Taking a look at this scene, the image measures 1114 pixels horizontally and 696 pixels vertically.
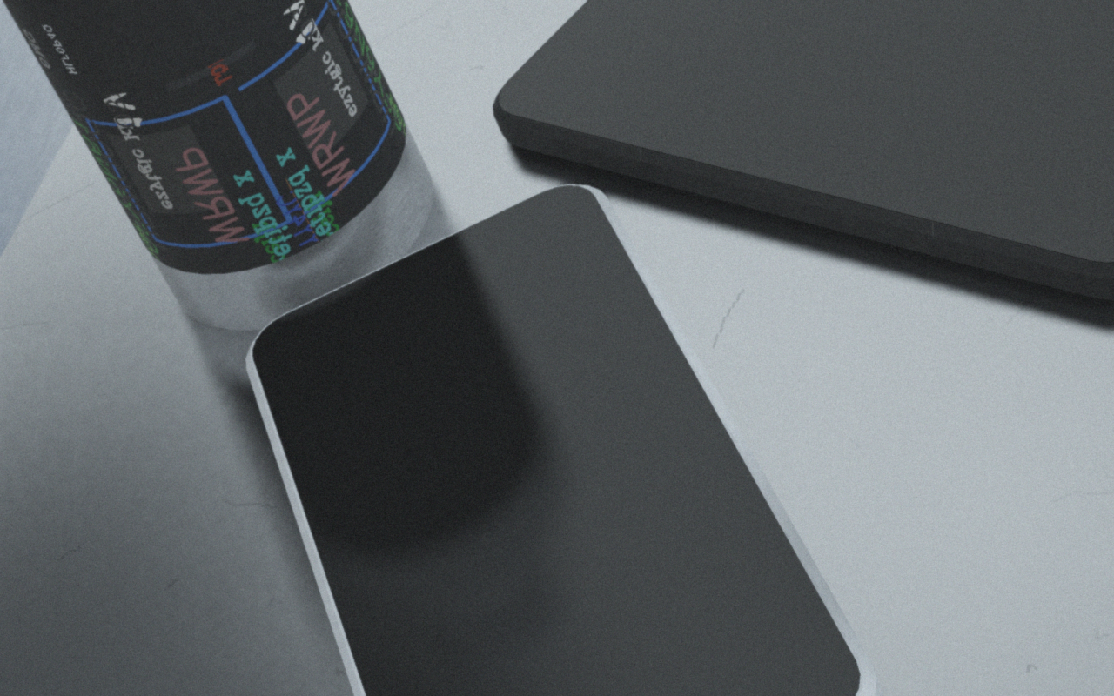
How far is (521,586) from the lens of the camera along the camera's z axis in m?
0.428

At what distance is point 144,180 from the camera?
1.624 feet

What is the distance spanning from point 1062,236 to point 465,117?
0.147 m

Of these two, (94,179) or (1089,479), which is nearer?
(1089,479)

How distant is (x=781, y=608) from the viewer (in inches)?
15.95

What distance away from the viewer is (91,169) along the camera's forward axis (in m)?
0.579

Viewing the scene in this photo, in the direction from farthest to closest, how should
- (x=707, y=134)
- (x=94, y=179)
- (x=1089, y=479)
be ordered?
(x=94, y=179)
(x=707, y=134)
(x=1089, y=479)

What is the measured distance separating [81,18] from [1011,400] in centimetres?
17.5

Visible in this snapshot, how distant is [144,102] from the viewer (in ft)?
1.574

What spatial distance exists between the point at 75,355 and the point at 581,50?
11.8 centimetres

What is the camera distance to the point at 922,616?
0.406m

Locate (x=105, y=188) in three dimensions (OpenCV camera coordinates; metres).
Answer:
(-0.097, -0.034, 0.572)

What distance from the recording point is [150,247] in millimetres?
516

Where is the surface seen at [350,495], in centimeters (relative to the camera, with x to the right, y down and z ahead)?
(-3.6, 2.5, 45.8)

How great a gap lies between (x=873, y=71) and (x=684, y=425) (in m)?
0.092

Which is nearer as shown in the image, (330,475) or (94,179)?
(330,475)

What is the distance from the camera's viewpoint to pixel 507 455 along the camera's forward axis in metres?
0.452

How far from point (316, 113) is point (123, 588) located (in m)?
0.094

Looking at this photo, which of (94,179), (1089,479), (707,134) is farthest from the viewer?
(94,179)

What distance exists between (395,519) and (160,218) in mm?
89

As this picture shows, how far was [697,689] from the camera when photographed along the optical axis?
15.70 inches

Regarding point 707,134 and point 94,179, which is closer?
point 707,134

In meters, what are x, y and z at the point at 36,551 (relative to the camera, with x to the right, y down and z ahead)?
(-0.096, 0.037, 0.490)
